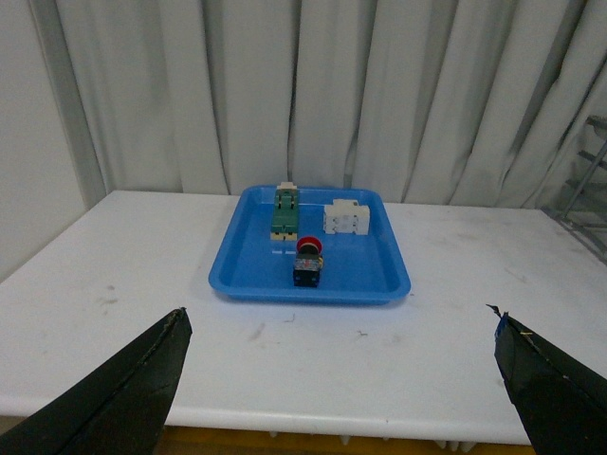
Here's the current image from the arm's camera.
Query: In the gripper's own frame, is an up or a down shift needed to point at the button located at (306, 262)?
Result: Down.
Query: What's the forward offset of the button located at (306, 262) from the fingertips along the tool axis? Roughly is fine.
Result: About 14 inches.
